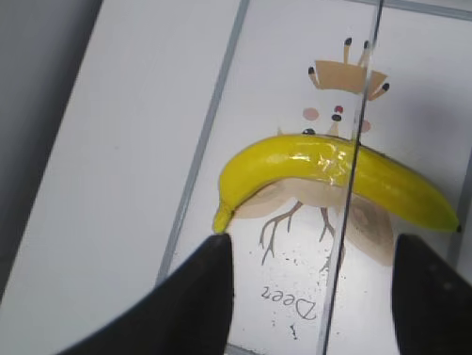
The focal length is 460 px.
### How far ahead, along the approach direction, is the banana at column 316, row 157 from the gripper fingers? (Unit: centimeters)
21 cm more.

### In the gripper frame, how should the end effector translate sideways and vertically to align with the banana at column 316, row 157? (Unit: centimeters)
It's 1 cm to the right and 5 cm down in the gripper's frame.

